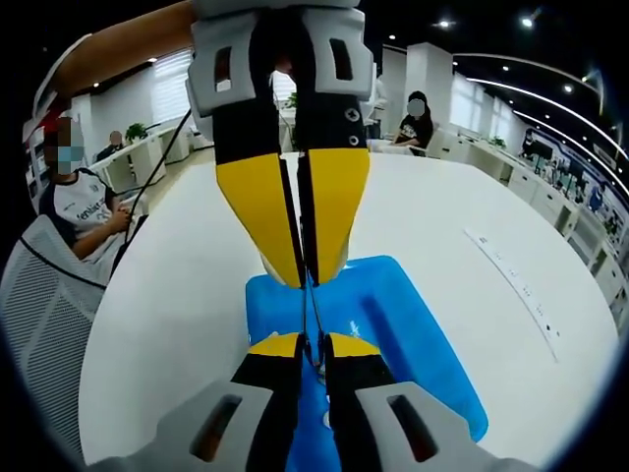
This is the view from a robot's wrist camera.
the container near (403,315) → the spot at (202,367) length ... 17.3 cm.
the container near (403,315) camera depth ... 15.2 cm.
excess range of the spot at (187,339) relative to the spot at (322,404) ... 3.3 cm.
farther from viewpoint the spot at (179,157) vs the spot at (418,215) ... The spot at (179,157).
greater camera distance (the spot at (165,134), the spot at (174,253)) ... The spot at (165,134).
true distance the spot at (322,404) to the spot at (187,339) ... 13.0 cm.
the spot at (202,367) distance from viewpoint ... 13.0 cm.
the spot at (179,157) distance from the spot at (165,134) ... 59.1 cm.
